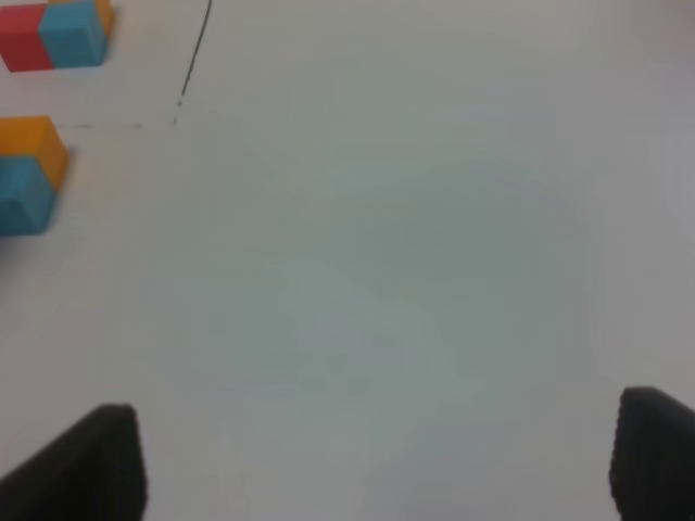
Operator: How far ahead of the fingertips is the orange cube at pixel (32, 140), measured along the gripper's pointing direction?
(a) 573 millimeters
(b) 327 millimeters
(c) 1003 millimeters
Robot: b
